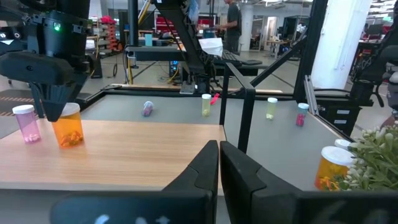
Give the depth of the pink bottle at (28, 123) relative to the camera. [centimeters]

34.6

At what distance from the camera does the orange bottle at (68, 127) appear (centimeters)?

34.2

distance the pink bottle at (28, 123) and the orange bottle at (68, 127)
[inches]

2.9

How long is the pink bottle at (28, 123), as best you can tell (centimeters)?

6.6

